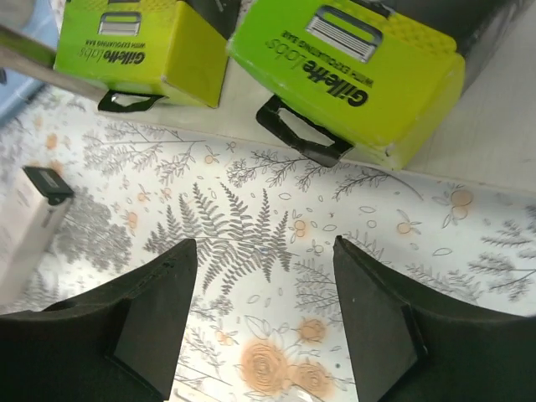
Moving the box at (371, 73) toward the floral cloth at (265, 213): is that a move to the left or to the right in this view? Left
Which is it for the floral cloth at (265, 213) to reach the box at (371, 73): farther from the camera, or closer to it? Closer
To get the box at (371, 73) onto the floral cloth at (265, 213), is the required image direction down or up? Down
